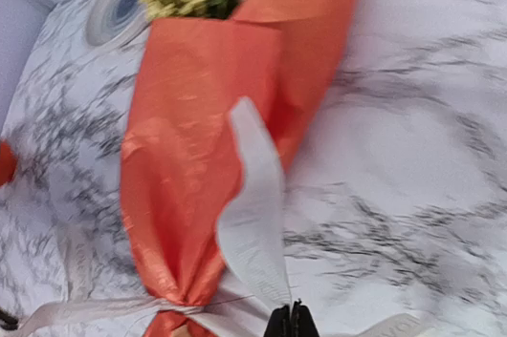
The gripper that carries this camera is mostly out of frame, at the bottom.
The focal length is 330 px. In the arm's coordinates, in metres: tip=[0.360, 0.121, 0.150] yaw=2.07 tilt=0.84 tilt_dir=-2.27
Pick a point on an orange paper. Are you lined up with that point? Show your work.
Orange paper: at (275, 53)
Going straight down, the gripper lands at: (364, 283)
Gap right in the picture ≈ -0.024 m
Gap up in the picture ≈ 0.130 m
Picture right, in the arm's axes = (cos(yaw), sin(yaw)) = (cos(2.07), sin(2.07)) = (-0.479, 0.878)
Picture up, in the arm's axes = (-sin(yaw), cos(yaw)) = (-0.878, -0.479)
Move = gap right × picture right + gap up × picture up = -0.024 × (-0.479, 0.878) + 0.130 × (-0.878, -0.479) = (-0.103, -0.083) m
Goal = tip + move = (0.360, 0.121) + (-0.103, -0.083) = (0.257, 0.038) m
Length of the move = √((-0.103)² + (-0.083)²) = 0.132 m
Lined up (within 0.02 m)? 0.132 ≥ 0.02, so no
